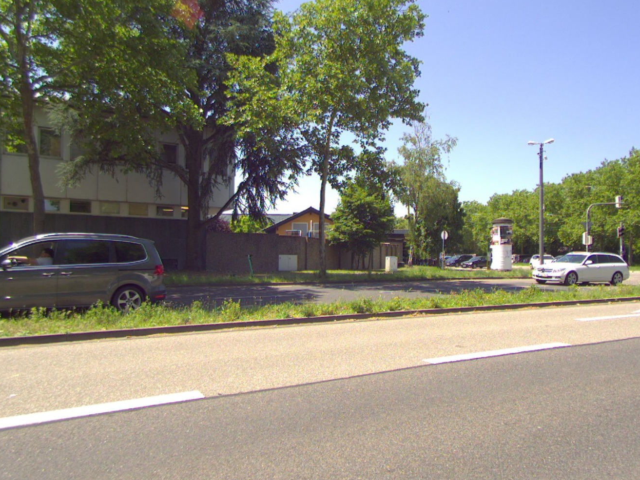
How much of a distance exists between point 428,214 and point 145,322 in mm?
39139

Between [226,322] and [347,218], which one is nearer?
[226,322]

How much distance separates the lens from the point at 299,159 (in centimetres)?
2146

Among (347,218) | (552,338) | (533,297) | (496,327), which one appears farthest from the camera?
(347,218)

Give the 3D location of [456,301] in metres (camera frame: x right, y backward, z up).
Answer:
(3.36, -12.02, -1.45)

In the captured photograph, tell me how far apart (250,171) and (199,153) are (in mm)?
4719

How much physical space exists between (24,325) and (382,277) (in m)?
16.1

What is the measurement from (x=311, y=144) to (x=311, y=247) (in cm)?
1390

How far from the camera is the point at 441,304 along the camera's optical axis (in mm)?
11525

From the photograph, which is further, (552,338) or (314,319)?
(314,319)

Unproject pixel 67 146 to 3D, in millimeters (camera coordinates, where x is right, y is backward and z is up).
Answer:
(-13139, -24257, 4674)

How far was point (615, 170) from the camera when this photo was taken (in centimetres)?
7267

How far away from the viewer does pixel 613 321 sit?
393 inches

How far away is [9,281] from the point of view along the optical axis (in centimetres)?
886

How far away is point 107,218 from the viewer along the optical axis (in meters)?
25.7

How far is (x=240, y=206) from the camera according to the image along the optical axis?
25028mm

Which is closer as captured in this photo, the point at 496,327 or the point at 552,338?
the point at 552,338

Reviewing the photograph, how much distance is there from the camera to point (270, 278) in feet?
61.4

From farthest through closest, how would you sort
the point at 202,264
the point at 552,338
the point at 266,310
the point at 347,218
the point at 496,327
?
the point at 347,218, the point at 202,264, the point at 266,310, the point at 496,327, the point at 552,338

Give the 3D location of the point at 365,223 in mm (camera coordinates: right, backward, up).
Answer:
(3332, -35681, 1191)

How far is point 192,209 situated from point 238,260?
5587 mm

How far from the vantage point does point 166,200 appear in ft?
88.5

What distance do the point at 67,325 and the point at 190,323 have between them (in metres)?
1.95
